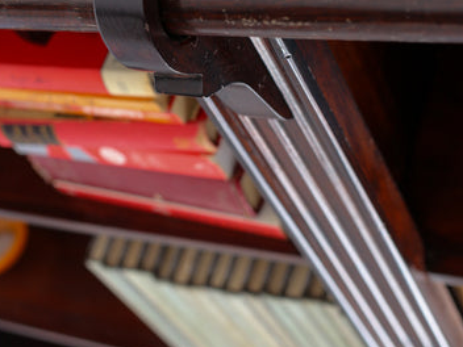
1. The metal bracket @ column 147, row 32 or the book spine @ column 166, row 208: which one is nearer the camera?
The metal bracket
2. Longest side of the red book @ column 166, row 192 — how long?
18 centimetres
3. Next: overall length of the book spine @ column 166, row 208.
20 centimetres
